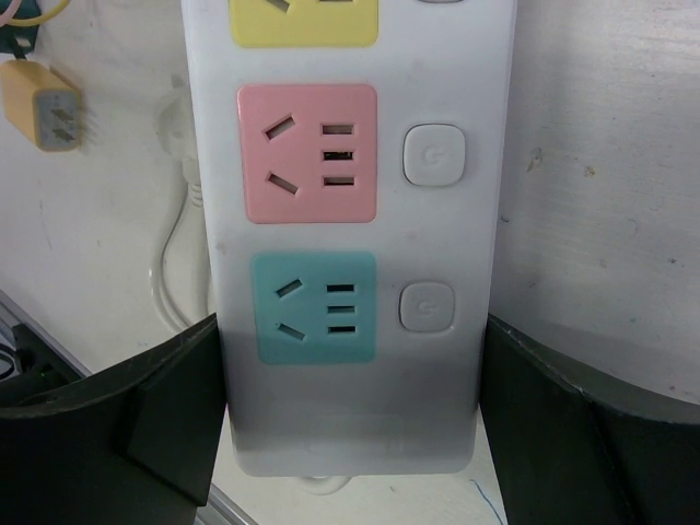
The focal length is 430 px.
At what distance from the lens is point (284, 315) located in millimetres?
116

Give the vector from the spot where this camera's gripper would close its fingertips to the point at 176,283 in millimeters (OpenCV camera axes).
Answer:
(-109, -9, 110)

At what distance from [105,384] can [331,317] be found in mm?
54

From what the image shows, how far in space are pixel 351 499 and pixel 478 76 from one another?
202mm

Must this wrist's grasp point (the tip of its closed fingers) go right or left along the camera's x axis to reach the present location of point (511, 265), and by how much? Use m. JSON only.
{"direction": "right", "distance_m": 0.049}

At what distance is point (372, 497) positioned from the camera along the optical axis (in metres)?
0.207

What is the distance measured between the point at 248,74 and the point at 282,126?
0.013m

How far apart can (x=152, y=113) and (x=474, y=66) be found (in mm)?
189

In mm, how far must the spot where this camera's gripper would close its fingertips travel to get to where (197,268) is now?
129

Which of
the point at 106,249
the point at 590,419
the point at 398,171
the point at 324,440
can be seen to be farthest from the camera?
the point at 106,249

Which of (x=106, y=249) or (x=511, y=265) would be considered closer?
(x=511, y=265)

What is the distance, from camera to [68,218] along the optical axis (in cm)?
32.8

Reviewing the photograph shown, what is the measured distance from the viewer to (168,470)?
0.093 metres

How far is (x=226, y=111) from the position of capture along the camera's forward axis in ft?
0.328

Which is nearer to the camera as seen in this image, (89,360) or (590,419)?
(590,419)

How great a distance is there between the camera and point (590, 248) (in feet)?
0.395

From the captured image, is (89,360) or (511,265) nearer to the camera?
(511,265)

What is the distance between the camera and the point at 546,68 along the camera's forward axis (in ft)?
0.376

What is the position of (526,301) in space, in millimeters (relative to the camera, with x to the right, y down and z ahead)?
(53, 10, 135)

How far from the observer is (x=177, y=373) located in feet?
0.322

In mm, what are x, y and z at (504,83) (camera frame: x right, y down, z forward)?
(34, -44, 101)

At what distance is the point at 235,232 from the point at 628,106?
0.104 m

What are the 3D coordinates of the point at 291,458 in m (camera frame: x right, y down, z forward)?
(-0.021, 0.058, 0.131)

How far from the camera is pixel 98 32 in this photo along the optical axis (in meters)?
0.235

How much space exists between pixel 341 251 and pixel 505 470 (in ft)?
0.238

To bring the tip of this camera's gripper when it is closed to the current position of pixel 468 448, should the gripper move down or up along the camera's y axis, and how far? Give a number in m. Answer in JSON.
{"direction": "down", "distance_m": 0.037}

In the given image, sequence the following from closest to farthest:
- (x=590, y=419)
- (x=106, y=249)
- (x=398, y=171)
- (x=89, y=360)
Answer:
1. (x=590, y=419)
2. (x=398, y=171)
3. (x=106, y=249)
4. (x=89, y=360)
